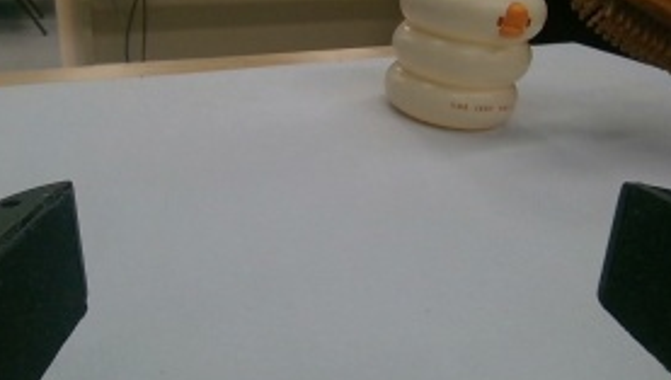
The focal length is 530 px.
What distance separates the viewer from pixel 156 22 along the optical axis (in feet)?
5.039

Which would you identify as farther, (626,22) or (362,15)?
(362,15)

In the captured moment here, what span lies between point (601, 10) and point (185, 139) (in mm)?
305

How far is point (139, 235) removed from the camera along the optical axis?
0.801 feet

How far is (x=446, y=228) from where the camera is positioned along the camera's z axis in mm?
289

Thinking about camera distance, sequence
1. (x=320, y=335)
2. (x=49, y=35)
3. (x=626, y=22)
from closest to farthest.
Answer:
1. (x=320, y=335)
2. (x=626, y=22)
3. (x=49, y=35)

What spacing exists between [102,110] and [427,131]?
0.239 metres

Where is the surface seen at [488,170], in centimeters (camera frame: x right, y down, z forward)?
(10.0, -1.3, 36.0)

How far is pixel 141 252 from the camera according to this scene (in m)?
0.234

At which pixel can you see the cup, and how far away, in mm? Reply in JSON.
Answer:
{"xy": [461, 49], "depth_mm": 375}

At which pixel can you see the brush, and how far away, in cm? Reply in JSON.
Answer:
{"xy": [662, 18], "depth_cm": 37.3}

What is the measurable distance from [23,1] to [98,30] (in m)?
2.038

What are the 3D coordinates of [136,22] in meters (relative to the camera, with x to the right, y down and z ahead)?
(-0.589, -0.496, 1.508)

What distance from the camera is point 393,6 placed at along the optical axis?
191.1 centimetres

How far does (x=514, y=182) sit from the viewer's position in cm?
34.9

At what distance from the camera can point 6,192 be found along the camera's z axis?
0.260 m

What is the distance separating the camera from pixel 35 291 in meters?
0.072

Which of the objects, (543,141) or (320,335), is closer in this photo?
(320,335)

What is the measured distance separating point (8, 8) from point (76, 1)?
232.7 centimetres
